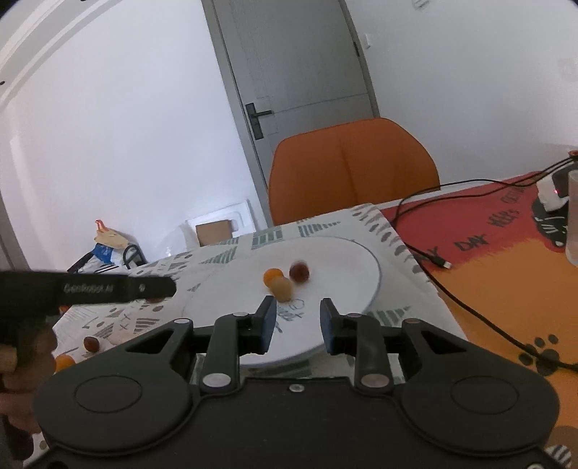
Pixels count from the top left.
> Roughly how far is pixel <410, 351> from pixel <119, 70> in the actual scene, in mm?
About 2164 mm, straight-line.
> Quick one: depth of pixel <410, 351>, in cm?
About 7.1 cm from the camera.
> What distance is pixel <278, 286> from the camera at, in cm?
30.1 cm.
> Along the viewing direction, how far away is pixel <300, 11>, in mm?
Close to 1265 mm.
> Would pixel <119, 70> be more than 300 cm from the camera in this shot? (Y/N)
N.
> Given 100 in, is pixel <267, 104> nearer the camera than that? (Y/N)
Y.
